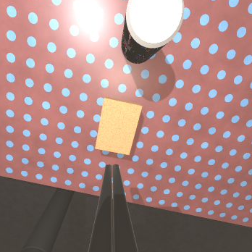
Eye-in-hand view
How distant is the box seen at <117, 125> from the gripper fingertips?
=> I'd put it at 13 cm.
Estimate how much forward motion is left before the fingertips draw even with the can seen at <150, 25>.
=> 6 cm forward.
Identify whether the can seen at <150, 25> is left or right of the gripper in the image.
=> It's right for the can seen at <150, 25>.
